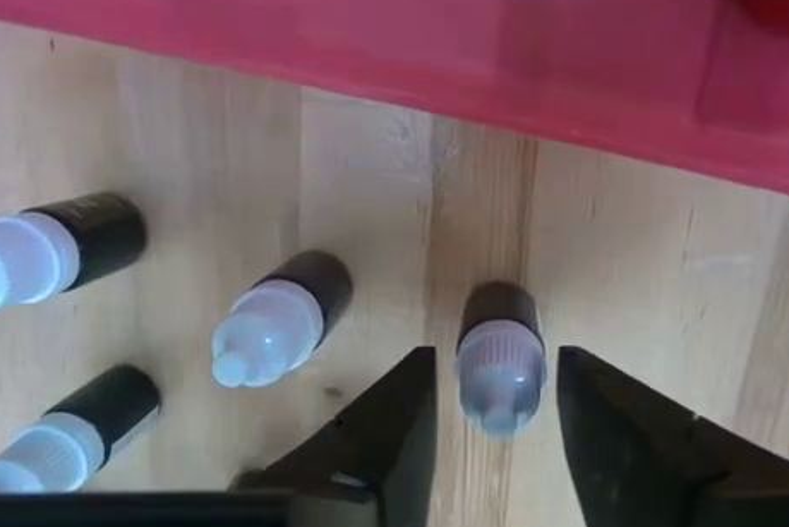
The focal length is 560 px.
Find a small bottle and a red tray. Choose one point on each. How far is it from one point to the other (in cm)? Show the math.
Small bottle: pixel (40, 251), depth: about 10.7 cm
Red tray: pixel (623, 64), depth: about 11.9 cm
Gap across the image: about 12.4 cm
Depth gap = 11.9 - 10.7 = 1.2 cm
Total distance = sqrt(gap across the image^2 + depth gap^2) = sqrt(12.4^2 + 1.2^2) = 12.5 cm
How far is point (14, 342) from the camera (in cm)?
15.0
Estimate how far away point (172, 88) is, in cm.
12.8
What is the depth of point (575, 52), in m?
0.119
